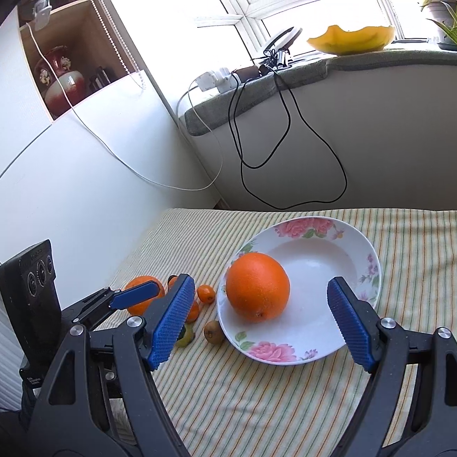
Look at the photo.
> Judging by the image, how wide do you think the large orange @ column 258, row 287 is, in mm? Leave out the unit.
62
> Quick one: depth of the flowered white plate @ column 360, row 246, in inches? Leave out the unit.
8.2
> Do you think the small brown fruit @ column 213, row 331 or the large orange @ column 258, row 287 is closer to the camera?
large orange
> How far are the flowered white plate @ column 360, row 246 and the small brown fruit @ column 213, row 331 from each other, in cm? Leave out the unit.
18.5
